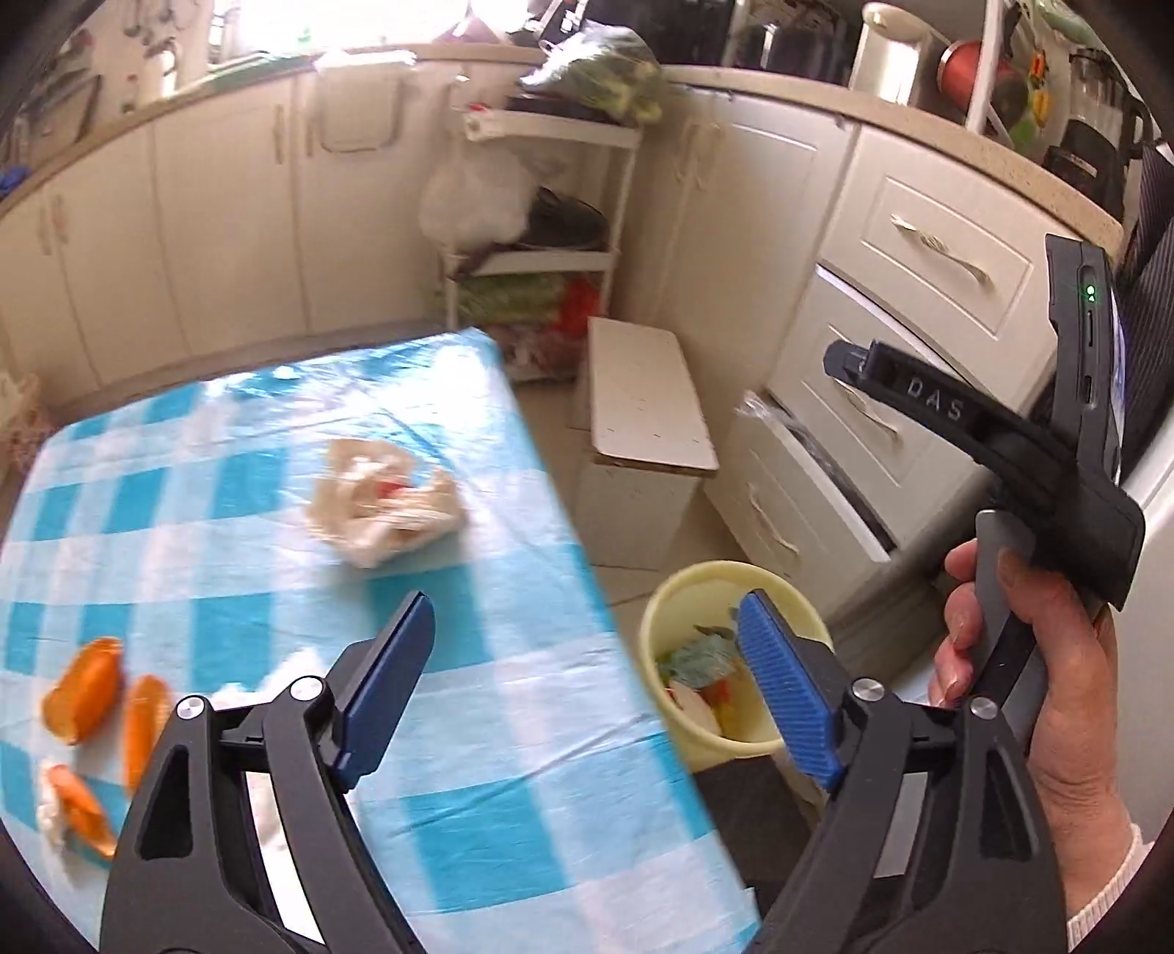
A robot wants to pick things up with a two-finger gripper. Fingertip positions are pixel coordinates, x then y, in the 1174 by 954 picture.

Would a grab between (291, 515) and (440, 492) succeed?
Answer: No

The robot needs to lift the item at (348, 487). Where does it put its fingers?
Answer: [[296, 525], [432, 568]]

